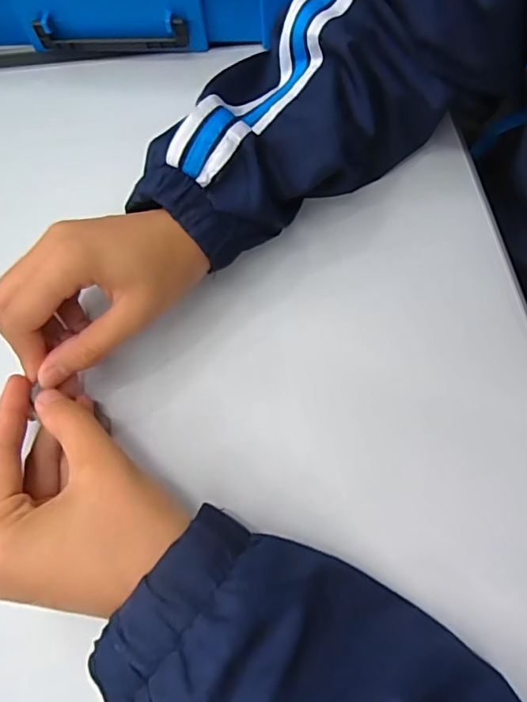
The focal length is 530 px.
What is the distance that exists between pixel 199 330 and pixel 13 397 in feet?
0.35

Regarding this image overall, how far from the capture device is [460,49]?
0.27 metres

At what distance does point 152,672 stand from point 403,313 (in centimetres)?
21.8

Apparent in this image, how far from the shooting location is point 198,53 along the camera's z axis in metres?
0.40

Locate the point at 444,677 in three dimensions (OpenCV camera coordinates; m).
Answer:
(0.076, 0.128, 0.250)

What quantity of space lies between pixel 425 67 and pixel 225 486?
0.898ft

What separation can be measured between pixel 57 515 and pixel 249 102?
26.4 cm

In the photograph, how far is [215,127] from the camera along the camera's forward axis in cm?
28.2

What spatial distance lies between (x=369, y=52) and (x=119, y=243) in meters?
0.19

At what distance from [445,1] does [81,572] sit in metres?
0.34

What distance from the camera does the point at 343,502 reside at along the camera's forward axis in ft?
0.99

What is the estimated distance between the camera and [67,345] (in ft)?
0.93

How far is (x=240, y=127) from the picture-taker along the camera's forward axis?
28.2 cm

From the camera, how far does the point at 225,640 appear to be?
23.0 cm

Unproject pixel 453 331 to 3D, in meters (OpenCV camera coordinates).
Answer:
(0.115, -0.019, 0.318)

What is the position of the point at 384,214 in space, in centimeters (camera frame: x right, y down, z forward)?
(8.4, -10.0, 34.8)

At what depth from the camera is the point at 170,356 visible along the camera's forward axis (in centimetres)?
32.6

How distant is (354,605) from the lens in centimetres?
26.2
